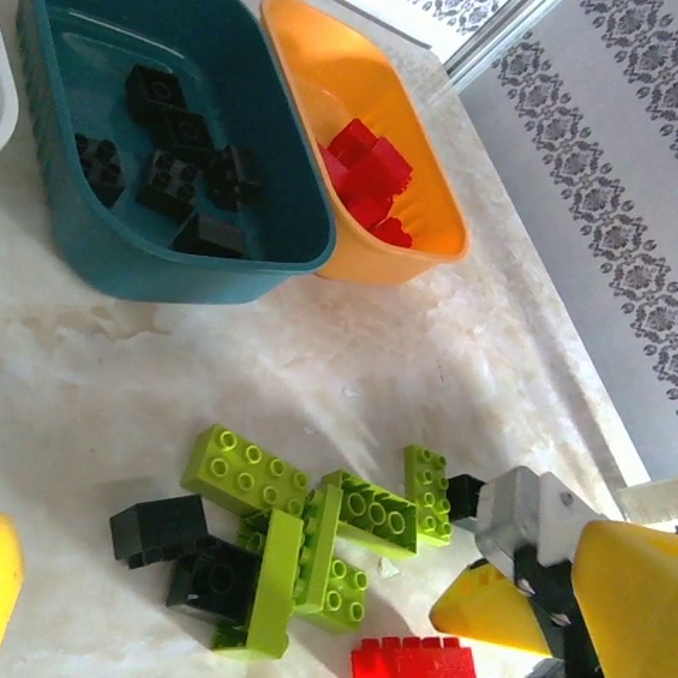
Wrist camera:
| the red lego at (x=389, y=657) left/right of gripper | Right. |
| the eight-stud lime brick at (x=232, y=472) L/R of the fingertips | Left. |
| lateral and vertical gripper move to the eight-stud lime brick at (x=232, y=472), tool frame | Left by 3cm, down by 11cm. |
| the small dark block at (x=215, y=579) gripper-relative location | Left by 4cm, down by 13cm, forward by 11cm. |
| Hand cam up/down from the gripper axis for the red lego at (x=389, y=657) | Down. |
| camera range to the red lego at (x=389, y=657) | 29cm. |
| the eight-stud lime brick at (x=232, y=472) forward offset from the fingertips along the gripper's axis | 15cm. |
